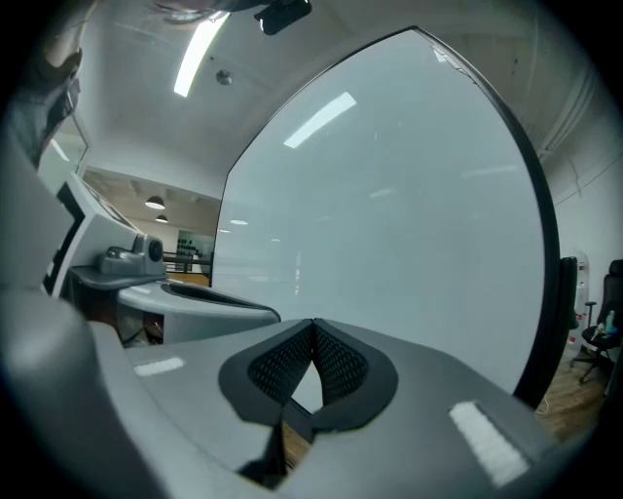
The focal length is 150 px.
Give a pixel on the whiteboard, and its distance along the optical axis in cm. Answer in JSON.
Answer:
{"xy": [410, 214], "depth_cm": 14.9}

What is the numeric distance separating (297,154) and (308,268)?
252 mm

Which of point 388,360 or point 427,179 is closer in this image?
point 388,360

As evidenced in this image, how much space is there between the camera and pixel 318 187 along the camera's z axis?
0.806 ft

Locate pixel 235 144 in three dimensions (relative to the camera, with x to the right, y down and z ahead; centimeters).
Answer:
(-134.7, -180.1, 207.7)

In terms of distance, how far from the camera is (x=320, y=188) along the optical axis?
0.24m

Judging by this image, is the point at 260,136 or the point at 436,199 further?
the point at 260,136

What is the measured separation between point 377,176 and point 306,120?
0.864 ft

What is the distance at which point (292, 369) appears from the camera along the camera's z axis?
0.08 meters

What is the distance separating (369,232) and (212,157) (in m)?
3.06

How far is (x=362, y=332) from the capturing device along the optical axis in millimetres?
80

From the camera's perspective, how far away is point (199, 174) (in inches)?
76.09

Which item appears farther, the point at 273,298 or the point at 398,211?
the point at 273,298

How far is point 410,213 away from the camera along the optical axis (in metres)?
0.15

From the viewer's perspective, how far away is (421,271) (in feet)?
0.45

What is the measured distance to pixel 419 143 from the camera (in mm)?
139

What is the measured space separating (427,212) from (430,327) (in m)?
0.12

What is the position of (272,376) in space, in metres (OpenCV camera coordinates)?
(-0.022, 0.070, 0.064)
